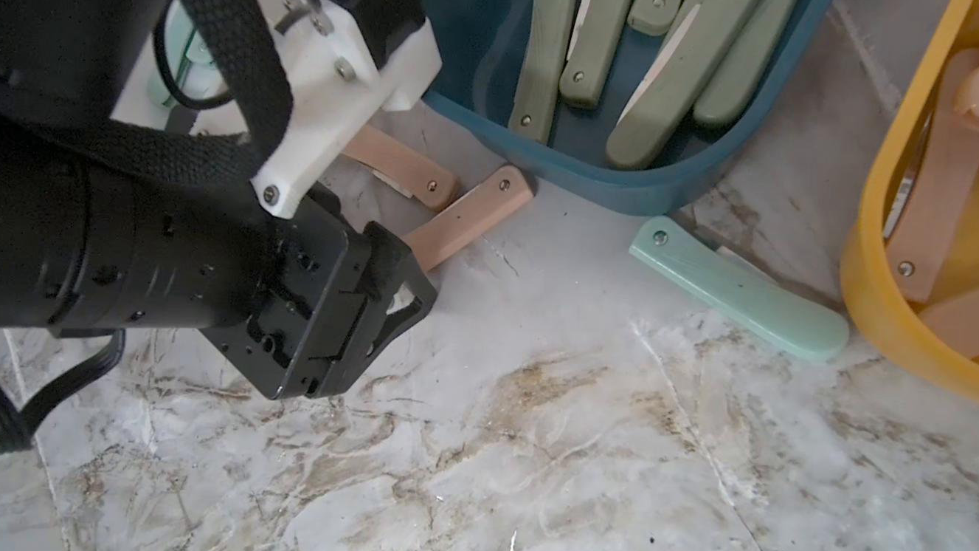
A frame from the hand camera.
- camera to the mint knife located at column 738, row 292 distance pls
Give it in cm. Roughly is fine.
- Estimated at 22 centimeters.
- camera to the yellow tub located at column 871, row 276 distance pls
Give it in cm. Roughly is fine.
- Estimated at 15 centimeters.
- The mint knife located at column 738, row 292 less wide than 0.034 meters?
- Yes
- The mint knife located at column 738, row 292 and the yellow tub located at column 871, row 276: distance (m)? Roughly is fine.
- They're about 0.07 meters apart.
